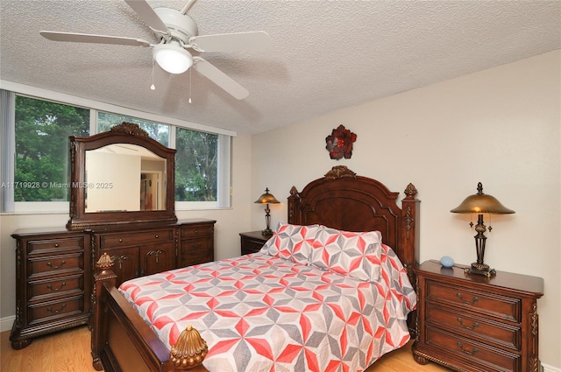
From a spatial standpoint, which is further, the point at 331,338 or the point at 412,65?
the point at 412,65

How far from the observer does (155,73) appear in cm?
233

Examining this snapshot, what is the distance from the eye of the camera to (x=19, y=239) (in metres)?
2.37

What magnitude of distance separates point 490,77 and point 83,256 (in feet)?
13.7

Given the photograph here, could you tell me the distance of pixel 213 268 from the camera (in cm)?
244

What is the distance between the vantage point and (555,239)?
6.37ft

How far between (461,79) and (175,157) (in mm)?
3484

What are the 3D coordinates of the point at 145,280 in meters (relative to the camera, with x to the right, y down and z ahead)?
(-1.07, 0.75, 2.08)

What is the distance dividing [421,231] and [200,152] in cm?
320

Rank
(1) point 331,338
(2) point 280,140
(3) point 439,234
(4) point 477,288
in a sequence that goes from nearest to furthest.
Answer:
1. (1) point 331,338
2. (4) point 477,288
3. (3) point 439,234
4. (2) point 280,140

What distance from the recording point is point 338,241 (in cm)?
250

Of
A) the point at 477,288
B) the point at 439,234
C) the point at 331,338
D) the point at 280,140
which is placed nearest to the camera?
the point at 331,338

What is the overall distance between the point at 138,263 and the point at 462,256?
3329mm

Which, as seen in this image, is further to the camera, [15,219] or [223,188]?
[223,188]

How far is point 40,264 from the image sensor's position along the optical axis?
248 centimetres

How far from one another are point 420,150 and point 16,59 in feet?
11.8

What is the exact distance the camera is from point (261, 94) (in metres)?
2.79

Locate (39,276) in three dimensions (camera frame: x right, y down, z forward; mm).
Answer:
(-2265, 847, 2467)

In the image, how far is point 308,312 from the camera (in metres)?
1.61

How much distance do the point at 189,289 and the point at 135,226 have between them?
158 centimetres

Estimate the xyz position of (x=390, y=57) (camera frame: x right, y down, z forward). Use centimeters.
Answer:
(86, -100, 205)

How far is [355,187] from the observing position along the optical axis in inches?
118

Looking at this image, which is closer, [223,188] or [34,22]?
[34,22]
